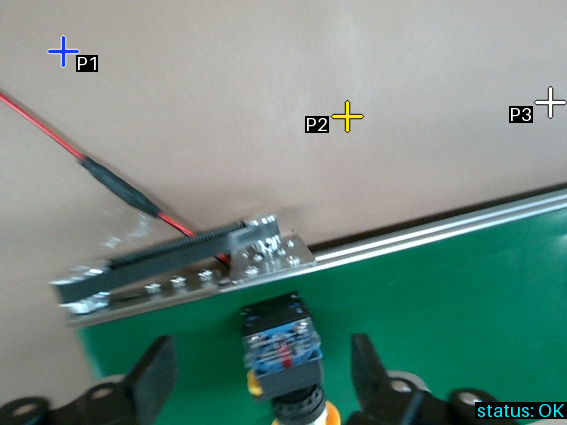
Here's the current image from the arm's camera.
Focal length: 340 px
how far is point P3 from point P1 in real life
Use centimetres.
35
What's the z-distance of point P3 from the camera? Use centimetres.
27
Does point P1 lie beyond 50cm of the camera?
no
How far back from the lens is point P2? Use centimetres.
24
